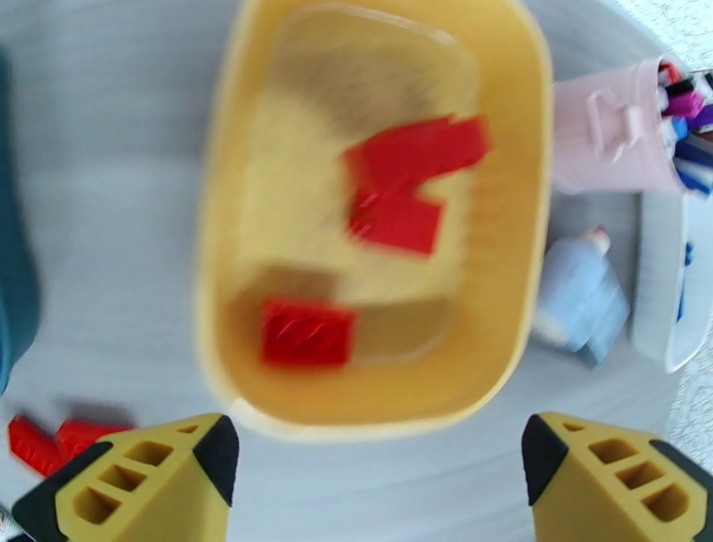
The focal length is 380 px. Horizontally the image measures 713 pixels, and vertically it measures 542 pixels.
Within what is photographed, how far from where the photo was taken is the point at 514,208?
0.199 m

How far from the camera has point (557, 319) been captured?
0.709 ft

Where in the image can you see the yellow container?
(223, 223)

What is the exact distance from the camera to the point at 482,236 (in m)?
0.222

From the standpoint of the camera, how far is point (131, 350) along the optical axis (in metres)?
0.182

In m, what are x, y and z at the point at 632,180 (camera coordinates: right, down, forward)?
(0.168, -0.053, 0.188)

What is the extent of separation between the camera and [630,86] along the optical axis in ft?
0.515

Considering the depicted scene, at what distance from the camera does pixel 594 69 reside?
273mm

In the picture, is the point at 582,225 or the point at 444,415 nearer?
the point at 444,415

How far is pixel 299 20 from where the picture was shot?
0.600ft

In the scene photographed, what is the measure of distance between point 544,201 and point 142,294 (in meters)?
0.227

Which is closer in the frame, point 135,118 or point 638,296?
point 135,118

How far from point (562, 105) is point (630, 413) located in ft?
1.357

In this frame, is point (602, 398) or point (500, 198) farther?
point (602, 398)

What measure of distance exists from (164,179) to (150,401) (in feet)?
0.438

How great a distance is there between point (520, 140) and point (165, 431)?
0.702 ft

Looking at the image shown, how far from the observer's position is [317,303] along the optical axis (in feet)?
0.698

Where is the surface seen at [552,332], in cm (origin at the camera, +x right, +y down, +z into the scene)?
(12.3, 4.6, 22.6)
